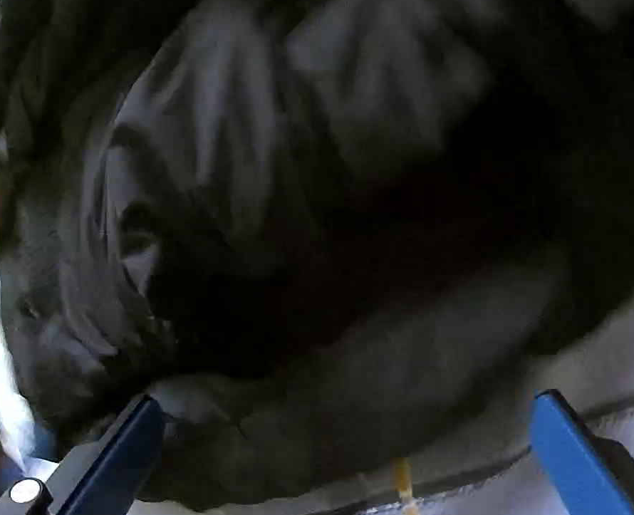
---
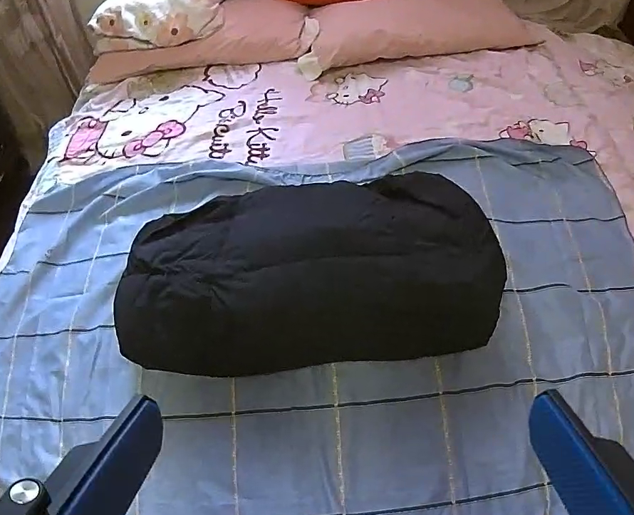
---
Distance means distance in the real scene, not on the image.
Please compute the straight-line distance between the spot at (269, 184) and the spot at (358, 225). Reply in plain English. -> 28.3 cm or so.
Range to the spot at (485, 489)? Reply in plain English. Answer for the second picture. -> About 49.8 cm.
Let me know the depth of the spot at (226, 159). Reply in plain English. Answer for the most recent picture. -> 88.8 cm from the camera.
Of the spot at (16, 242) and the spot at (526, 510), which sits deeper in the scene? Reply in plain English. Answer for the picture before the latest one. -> That's the spot at (16, 242).
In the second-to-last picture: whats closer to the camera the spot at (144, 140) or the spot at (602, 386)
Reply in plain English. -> The spot at (602, 386) is nearer.
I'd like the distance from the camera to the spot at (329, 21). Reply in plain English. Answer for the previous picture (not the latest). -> It's 10.6 cm away.
